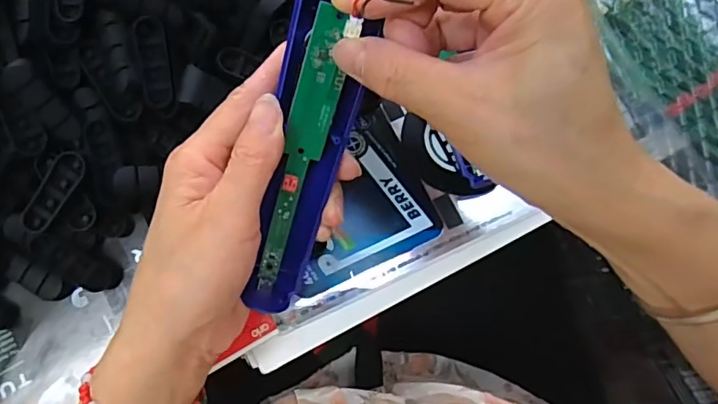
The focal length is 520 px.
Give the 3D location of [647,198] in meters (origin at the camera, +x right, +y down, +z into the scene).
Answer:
(0.102, -0.002, 0.200)

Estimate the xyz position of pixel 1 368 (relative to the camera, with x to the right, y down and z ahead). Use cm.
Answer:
(-20.8, 9.7, 28.3)

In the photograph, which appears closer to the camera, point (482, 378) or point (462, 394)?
point (462, 394)

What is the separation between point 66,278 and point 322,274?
147 millimetres

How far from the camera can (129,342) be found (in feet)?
0.68

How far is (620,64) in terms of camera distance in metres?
0.34

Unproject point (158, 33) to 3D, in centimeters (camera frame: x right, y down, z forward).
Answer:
(-11.1, -9.3, 27.3)

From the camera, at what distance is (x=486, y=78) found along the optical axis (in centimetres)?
19.3

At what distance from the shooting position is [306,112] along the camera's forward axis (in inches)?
9.08

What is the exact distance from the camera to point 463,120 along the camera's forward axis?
0.20m

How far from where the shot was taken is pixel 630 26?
0.34 m

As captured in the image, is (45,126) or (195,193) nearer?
(195,193)

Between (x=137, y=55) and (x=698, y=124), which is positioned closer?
(x=137, y=55)

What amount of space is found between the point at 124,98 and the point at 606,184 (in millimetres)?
236

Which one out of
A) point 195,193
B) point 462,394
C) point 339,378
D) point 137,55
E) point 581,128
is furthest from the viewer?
point 339,378

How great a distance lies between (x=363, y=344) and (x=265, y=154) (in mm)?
212

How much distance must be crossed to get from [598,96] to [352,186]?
6.28 inches

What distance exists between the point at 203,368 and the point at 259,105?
0.400 feet

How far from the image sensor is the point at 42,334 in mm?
289

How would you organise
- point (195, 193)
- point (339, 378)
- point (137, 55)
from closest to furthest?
point (195, 193), point (137, 55), point (339, 378)

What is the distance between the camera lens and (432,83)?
0.646ft

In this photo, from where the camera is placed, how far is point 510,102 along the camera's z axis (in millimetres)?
190

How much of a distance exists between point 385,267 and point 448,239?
4.1 centimetres
